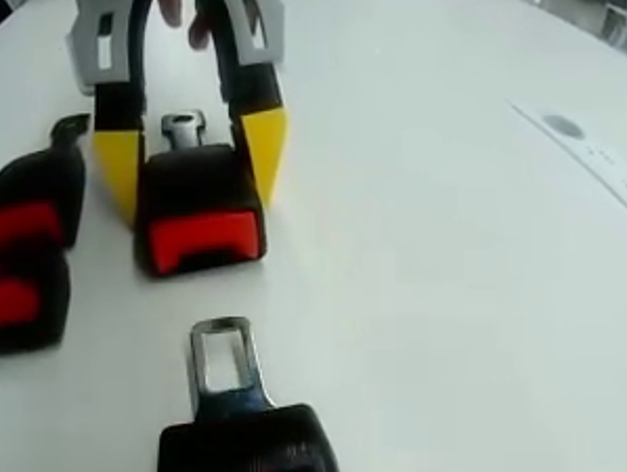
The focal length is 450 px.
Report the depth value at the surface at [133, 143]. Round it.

18 cm

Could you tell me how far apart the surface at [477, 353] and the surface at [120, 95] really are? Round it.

19 cm

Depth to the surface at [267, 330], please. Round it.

17 cm

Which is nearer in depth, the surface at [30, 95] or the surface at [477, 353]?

the surface at [477, 353]

